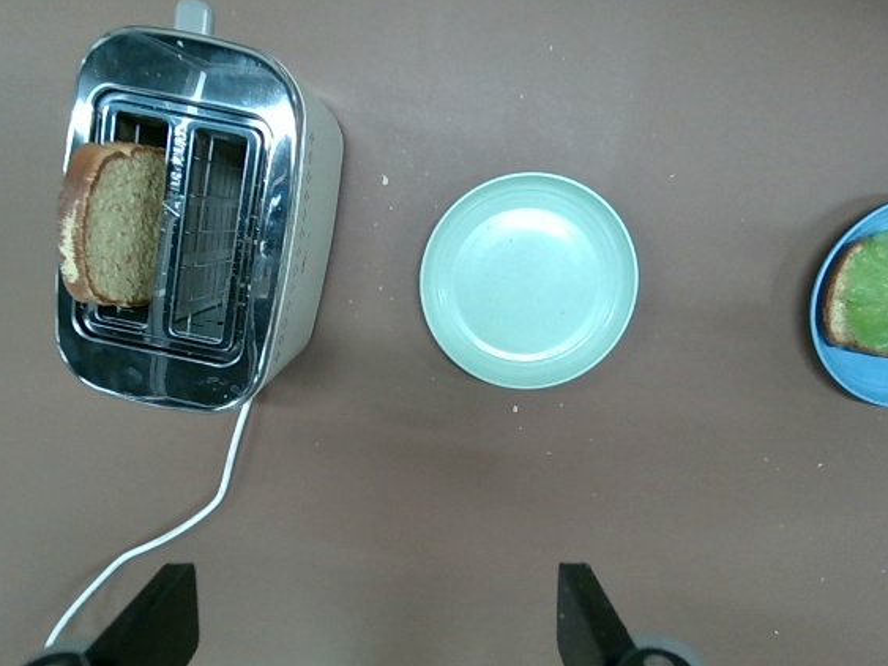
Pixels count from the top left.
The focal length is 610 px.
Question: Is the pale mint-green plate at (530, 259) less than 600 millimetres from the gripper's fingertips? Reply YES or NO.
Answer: YES

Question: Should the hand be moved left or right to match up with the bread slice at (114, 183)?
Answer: Left, no doubt.

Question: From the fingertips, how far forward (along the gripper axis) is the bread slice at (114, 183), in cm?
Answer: Around 22.0 centimetres to go.

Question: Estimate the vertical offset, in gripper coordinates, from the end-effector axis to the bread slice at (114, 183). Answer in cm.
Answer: It's 14.1 centimetres up.

